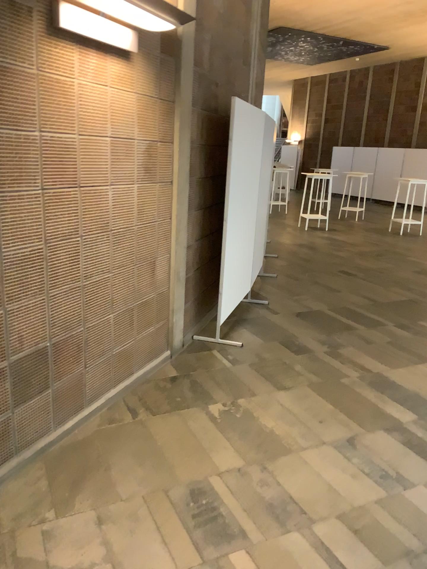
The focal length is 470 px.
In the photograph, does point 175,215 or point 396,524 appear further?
point 175,215

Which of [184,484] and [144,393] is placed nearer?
[184,484]

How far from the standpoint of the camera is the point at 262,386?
10.7 ft

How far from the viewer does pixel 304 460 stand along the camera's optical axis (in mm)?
2471

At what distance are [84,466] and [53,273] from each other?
0.97m

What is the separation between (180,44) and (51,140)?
138cm

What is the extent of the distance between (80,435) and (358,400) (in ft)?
5.80

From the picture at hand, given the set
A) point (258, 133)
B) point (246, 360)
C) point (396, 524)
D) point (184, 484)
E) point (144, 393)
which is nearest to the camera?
point (396, 524)

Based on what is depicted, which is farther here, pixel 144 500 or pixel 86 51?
pixel 86 51

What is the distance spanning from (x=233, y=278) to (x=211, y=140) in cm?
128

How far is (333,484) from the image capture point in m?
2.29

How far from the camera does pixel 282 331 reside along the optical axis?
14.1ft

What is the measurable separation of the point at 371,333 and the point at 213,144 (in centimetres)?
222

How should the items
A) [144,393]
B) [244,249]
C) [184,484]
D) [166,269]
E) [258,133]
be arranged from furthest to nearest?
[244,249]
[258,133]
[166,269]
[144,393]
[184,484]

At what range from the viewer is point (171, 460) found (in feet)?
7.95

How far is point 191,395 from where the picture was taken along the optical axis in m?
3.09

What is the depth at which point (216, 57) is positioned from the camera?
12.5 ft

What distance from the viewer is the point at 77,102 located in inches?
89.8

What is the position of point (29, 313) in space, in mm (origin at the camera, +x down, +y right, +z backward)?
(143, -869, -2209)

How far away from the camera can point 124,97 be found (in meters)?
2.61

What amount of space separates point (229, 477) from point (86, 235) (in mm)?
1436

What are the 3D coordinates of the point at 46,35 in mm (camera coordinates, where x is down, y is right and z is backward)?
(-1069, -725, -2037)

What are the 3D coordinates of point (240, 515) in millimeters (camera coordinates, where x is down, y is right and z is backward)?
(1026, 113, -2076)
